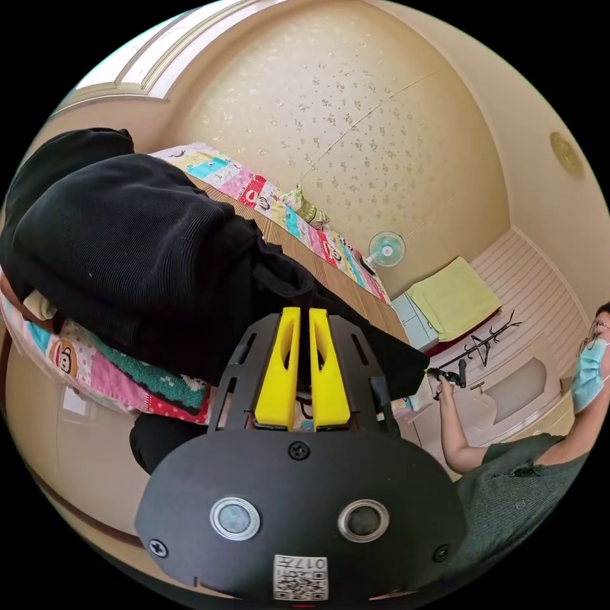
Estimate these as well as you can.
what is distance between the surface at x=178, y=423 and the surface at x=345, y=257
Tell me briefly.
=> ~1.79 metres
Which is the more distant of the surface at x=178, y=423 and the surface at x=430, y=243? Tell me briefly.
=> Farther: the surface at x=430, y=243
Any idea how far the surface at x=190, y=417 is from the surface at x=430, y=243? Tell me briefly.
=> It comes to 3.08 metres.
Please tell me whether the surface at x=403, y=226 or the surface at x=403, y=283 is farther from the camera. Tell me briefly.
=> The more distant is the surface at x=403, y=283.
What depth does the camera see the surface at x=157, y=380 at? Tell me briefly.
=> Its depth is about 0.21 metres.
